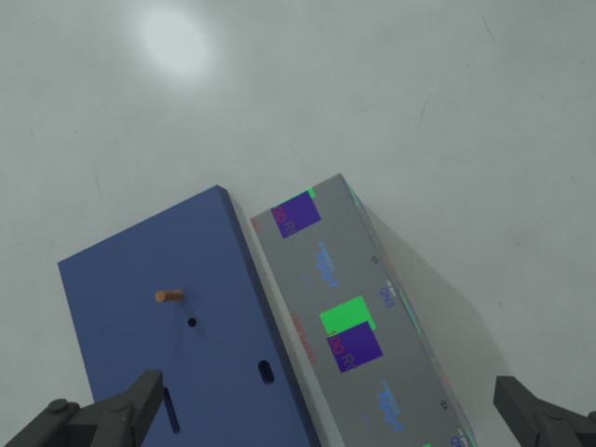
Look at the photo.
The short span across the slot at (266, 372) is 6 mm.
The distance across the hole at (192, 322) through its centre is 5 mm.
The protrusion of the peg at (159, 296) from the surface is 18 mm.
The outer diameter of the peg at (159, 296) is 5 mm.
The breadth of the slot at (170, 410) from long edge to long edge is 4 mm.
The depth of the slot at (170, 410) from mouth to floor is 6 mm.
